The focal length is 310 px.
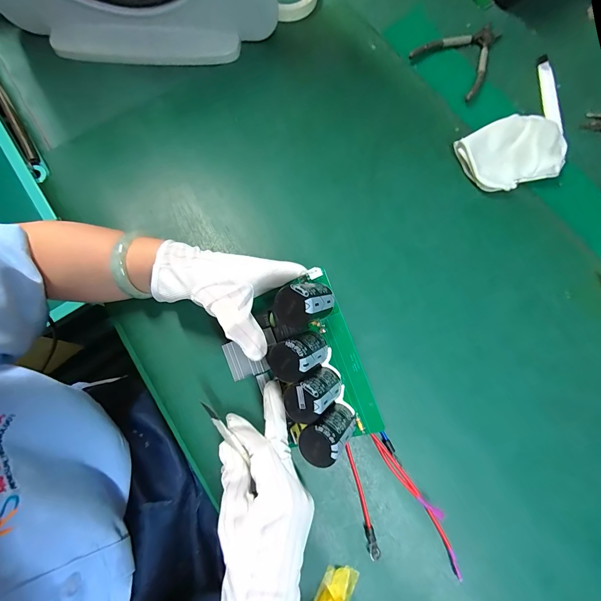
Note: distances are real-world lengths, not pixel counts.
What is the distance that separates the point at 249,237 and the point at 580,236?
0.410 m

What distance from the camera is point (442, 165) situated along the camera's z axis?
1.296 ft

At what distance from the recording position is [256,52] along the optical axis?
427 mm

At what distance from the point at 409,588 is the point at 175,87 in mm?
642

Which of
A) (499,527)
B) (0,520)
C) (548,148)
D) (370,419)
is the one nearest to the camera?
(0,520)

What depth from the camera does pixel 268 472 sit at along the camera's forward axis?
0.825 feet

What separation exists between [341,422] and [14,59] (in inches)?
24.43

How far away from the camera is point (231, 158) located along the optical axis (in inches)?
15.53

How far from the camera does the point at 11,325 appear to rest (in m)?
0.255

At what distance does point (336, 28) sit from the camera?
0.452 meters

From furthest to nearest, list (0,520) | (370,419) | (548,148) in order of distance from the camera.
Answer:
(548,148)
(370,419)
(0,520)

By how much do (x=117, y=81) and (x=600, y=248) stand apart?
26.08 inches

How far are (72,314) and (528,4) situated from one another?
2.740 ft

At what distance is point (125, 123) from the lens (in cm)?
40.0

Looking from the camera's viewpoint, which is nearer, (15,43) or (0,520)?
(0,520)

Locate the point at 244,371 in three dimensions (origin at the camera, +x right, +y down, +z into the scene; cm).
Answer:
(-5.2, 6.5, 28.3)

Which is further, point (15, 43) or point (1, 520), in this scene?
point (15, 43)

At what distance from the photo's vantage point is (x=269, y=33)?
431 millimetres

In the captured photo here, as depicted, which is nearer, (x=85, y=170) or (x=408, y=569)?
(x=408, y=569)

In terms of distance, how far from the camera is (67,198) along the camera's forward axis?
15.09 inches

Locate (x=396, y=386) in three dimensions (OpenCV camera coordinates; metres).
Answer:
(0.109, 0.098, 0.349)

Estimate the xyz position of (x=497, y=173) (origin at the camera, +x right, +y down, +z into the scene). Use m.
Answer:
(0.248, -0.160, 0.386)

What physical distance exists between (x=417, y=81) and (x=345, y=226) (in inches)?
9.73
